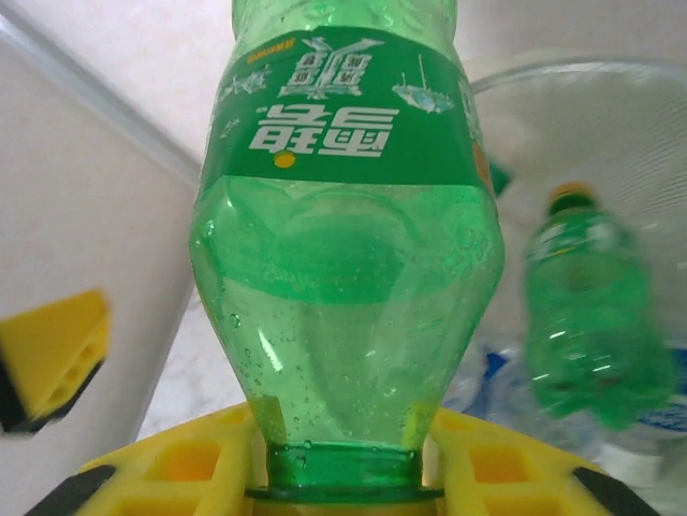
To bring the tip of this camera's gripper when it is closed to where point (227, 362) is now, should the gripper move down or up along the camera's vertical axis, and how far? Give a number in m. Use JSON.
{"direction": "down", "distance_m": 0.126}

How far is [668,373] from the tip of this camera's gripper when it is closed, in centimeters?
16.4

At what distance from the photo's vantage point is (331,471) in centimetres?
6.2

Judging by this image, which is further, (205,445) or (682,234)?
(682,234)

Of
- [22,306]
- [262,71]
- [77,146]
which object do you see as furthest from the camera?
[77,146]

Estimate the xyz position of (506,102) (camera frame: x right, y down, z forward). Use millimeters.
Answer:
(110, -107, 283)

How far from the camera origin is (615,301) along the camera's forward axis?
0.195 meters

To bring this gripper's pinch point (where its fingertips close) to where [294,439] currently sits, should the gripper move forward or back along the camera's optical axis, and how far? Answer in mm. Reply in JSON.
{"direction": "back", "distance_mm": 29}

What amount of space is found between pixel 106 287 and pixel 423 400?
795 millimetres

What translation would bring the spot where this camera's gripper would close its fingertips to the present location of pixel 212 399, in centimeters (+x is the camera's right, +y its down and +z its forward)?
(-20.5, 17.9, 56.3)

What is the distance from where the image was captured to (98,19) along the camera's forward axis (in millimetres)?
579

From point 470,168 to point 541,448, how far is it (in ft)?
0.161

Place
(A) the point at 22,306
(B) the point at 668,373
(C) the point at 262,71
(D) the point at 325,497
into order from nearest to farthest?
(D) the point at 325,497
(C) the point at 262,71
(B) the point at 668,373
(A) the point at 22,306

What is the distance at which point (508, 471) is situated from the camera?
7.1 centimetres

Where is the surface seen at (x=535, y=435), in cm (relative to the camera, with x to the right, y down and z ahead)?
(10.5, 9.5, 23.0)

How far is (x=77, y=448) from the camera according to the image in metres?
0.691

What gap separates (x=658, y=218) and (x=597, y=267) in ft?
0.384

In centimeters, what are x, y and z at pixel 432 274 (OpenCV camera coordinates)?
(1.4, 0.2, 6.7)

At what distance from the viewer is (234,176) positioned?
69 mm

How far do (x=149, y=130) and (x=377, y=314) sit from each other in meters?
0.847

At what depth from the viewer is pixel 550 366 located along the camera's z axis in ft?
0.635

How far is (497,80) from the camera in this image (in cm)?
27.6

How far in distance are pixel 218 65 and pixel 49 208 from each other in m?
0.352

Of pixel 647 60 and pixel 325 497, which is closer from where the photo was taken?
pixel 325 497

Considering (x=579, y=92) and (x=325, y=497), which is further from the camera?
(x=579, y=92)

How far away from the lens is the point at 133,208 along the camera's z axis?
2.573 feet

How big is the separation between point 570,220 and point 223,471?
22.9 cm
